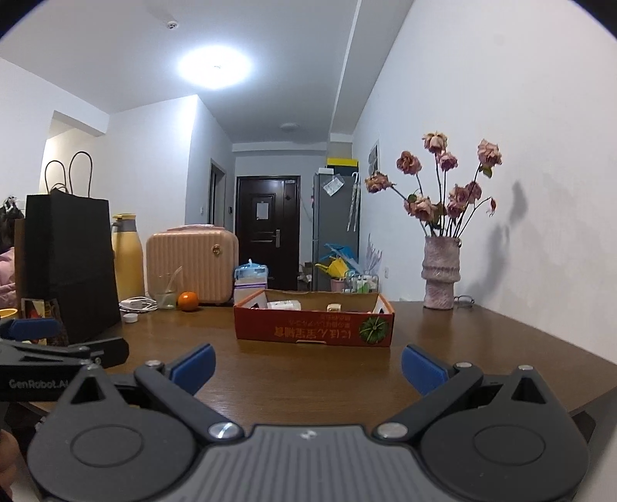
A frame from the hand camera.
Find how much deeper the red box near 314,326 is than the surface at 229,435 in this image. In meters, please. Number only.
0.50
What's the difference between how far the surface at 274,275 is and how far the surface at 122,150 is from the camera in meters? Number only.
2.41
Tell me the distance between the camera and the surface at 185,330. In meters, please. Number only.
0.61
